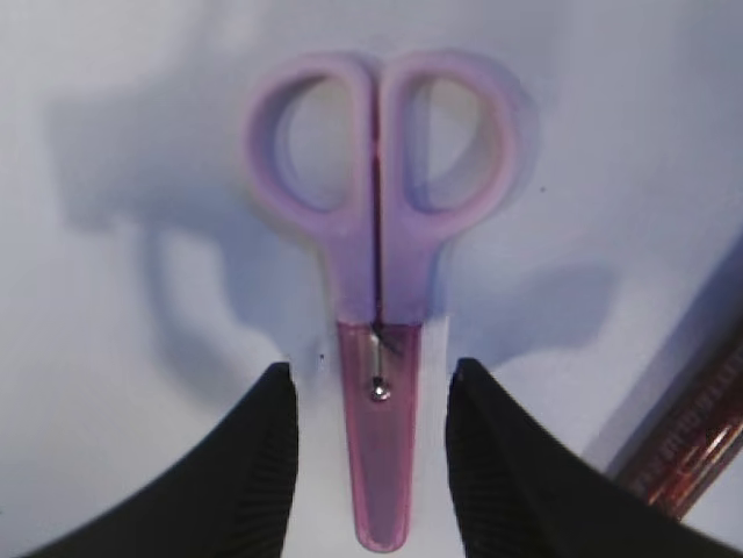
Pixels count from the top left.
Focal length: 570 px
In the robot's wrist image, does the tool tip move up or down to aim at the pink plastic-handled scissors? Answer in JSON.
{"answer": "up"}
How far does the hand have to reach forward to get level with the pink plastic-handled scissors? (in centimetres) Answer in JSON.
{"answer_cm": 0.9}
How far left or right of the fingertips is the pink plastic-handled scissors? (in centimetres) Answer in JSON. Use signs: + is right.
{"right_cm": 0.2}
